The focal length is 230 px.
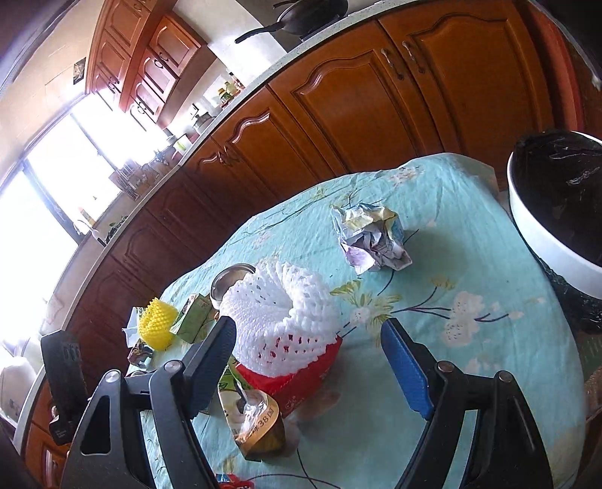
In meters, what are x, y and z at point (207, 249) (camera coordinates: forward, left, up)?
(1.419, 0.641, 0.055)

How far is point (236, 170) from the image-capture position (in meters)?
1.11

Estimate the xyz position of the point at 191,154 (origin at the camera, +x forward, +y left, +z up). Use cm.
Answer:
(113.3, 66.9, 60.6)

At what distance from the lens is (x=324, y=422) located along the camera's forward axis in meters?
0.14

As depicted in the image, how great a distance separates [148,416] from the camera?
26.5 centimetres

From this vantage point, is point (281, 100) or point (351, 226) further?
point (281, 100)

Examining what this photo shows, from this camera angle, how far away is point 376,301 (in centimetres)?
19.2

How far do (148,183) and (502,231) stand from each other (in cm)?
191.5

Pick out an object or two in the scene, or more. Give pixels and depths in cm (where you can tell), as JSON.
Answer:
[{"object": "black liner", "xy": [557, 211]}, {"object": "white foam fruit net", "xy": [280, 312]}, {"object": "red wrapper", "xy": [297, 380], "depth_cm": 14.5}, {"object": "crumpled paper ball", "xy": [371, 237], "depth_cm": 18.9}]

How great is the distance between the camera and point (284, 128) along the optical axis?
808 millimetres

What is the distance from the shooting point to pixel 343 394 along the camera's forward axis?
0.15m

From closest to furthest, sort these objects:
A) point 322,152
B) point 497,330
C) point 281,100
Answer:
point 497,330, point 281,100, point 322,152

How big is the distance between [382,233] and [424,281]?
2.13 inches

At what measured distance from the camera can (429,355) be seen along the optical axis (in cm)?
8.0

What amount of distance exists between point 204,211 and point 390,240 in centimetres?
144.7

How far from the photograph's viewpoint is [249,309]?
150 mm

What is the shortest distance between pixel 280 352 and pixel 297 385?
4.0 cm

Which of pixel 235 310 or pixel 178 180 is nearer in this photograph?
pixel 235 310
